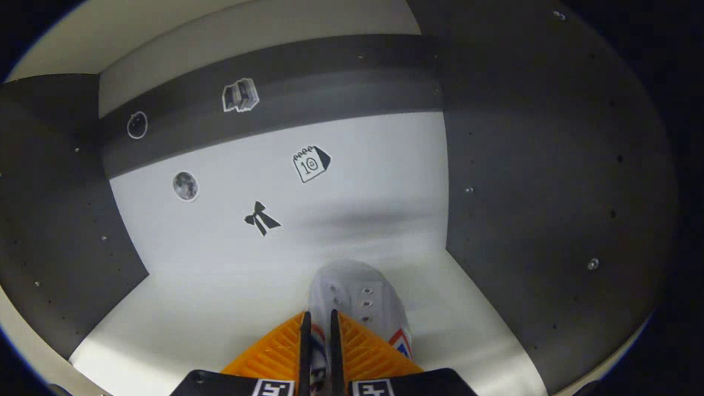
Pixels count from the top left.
Q1. Depth reading at pixel (407,131)?
1. 258 millimeters
2. 183 millimeters
A1. 1

Q2. Depth reading at pixel (219,88)?
1. 958 millimeters
2. 219 millimeters
3. 586 millimeters
4. 359 millimeters
A2. 2

Q3. Depth reading at pixel (359,254)?
1. 302 millimeters
2. 3061 millimeters
3. 1414 millimeters
4. 654 millimeters
A3. 1

